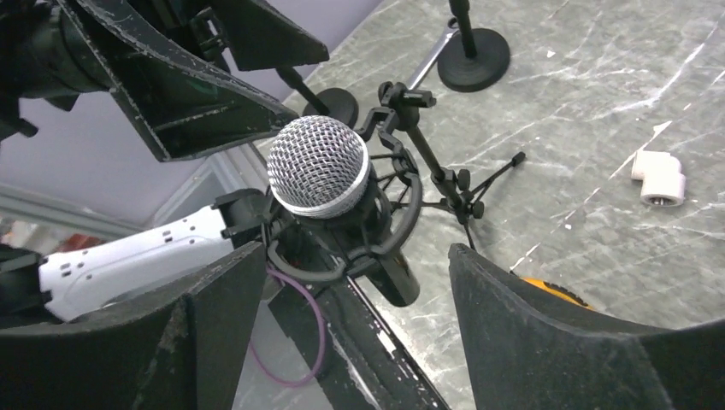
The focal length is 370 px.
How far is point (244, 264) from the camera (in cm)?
12.5
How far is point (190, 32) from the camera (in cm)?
24.6
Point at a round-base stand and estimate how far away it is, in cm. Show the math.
Pixel: (469, 74)
Endpoints: (438, 71), (509, 49)
Size in the image = √((509 − 438)² + (71 − 49)²) = 74 px
Real size ≈ 10.7 cm
Depth = focal length × real size / size in the image = 370 × 10.7 / 74 = 53.5 cm
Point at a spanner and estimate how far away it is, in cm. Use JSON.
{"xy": [416, 79], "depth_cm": 60.8}
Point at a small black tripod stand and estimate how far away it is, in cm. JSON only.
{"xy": [462, 202], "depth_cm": 44.0}
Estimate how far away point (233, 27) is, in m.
0.273
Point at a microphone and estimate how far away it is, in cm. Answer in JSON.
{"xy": [321, 170], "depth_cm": 17.5}
